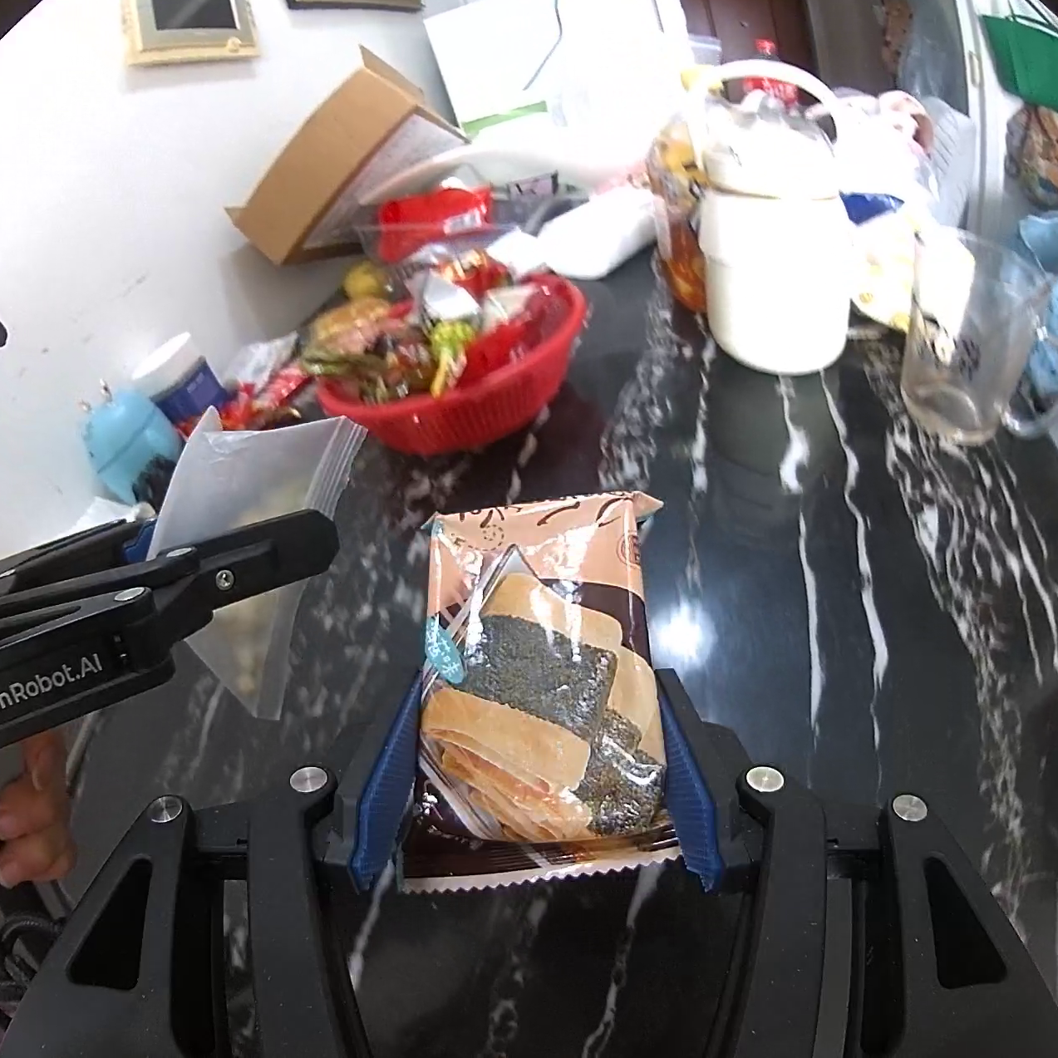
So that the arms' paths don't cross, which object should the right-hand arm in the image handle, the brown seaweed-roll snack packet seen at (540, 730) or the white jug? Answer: the white jug
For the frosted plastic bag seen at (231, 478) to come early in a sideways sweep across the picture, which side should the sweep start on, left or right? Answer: left
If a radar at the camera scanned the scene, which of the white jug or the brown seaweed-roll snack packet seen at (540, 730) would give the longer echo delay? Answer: the white jug
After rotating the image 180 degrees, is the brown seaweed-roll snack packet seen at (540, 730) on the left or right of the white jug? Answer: right
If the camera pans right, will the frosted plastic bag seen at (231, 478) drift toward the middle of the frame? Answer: no
